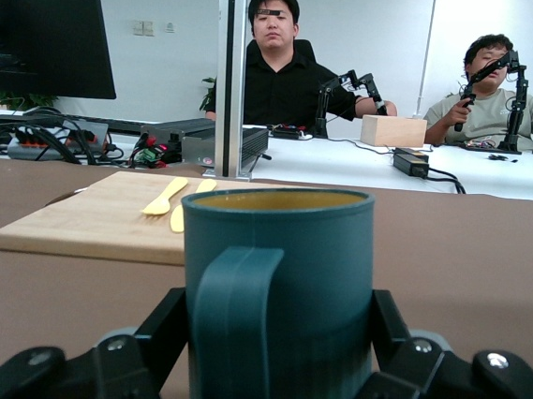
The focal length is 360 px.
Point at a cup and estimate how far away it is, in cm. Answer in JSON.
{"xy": [279, 258], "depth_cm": 10.5}
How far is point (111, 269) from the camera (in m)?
0.316
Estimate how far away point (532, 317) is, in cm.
29.8
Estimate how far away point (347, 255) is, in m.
0.119
